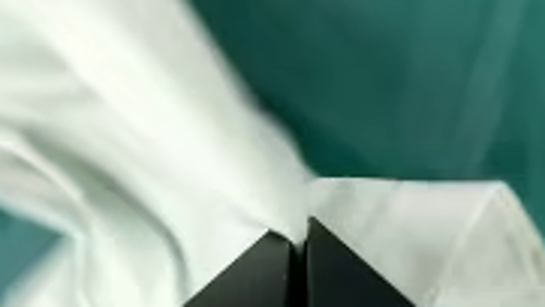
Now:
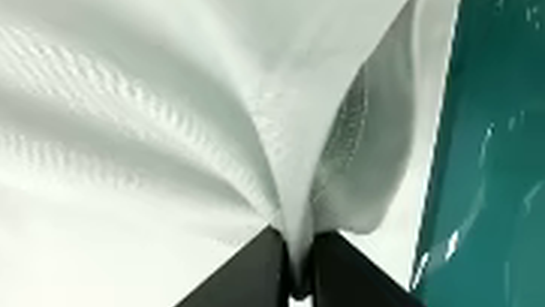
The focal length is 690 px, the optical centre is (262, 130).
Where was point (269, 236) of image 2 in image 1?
on the gripper
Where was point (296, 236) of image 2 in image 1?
moved
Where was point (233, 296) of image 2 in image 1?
on the gripper
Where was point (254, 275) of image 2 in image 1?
on the gripper
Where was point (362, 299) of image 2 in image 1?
on the gripper
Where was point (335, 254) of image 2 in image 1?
on the gripper
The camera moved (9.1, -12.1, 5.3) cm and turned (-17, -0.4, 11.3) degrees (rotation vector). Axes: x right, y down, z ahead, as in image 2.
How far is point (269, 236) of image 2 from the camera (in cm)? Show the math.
Same point in image 1: it moves with the camera, so can't triangulate
Estimated depth ≈ 15.2 cm
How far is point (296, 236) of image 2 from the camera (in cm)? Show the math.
Same point in image 1: it moved, so can't triangulate
Estimated depth ≈ 16.2 cm
